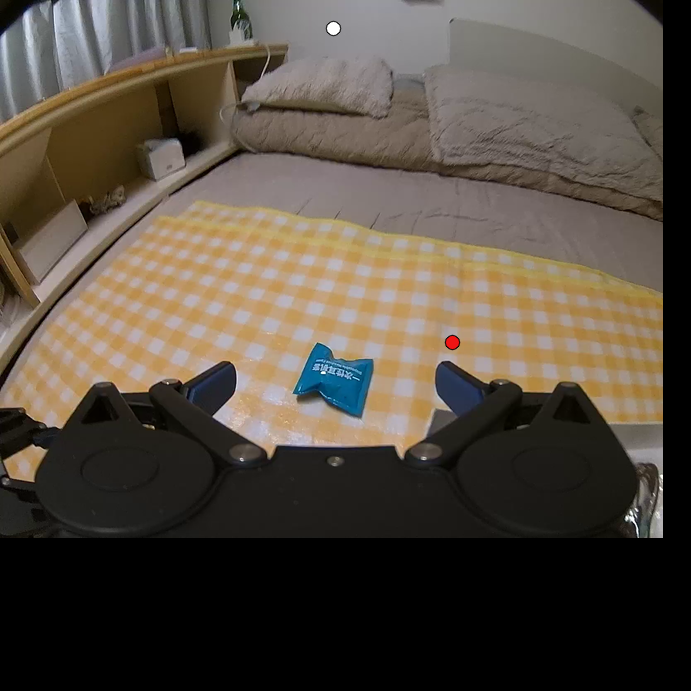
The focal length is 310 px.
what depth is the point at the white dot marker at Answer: 77.3 centimeters
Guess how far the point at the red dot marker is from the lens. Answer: 31.2 centimeters
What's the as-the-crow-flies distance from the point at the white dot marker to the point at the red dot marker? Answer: 105.3 centimeters
